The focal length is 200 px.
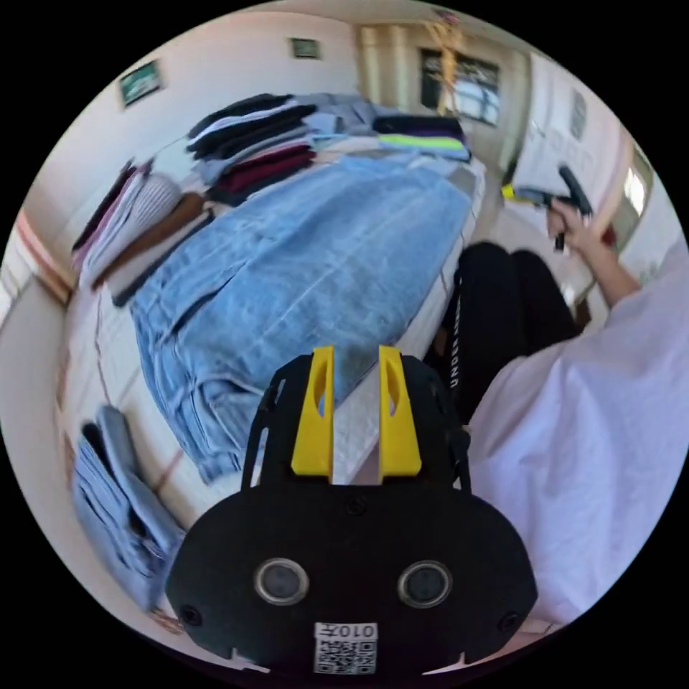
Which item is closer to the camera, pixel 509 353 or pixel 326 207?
pixel 509 353

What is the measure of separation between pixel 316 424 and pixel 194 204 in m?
0.666

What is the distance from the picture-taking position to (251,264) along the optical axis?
0.310 m

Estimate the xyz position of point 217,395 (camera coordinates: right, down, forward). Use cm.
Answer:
(-14.6, 5.1, 19.8)

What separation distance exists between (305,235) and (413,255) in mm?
199

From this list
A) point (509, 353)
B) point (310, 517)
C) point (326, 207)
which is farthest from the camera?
point (326, 207)

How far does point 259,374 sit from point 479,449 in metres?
0.292

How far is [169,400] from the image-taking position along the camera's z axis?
0.636ft

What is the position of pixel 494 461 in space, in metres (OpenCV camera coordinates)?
(0.169, 0.126, 0.171)

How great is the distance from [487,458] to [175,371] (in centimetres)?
40.5

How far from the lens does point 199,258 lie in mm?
348

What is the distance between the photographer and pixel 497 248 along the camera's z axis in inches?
14.61

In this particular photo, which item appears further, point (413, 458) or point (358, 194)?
point (358, 194)

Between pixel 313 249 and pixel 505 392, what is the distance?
1.215ft

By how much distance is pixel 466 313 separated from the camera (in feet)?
1.127

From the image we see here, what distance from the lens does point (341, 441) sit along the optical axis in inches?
8.50

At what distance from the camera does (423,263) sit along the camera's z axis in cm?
32.3

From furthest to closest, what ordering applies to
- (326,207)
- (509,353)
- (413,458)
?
1. (326,207)
2. (509,353)
3. (413,458)

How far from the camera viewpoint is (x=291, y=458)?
0.065m

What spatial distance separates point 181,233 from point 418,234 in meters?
0.612

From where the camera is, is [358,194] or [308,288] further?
[358,194]

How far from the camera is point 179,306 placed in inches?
11.67

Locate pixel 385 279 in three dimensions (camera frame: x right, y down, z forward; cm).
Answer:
(6.1, -11.1, 29.7)
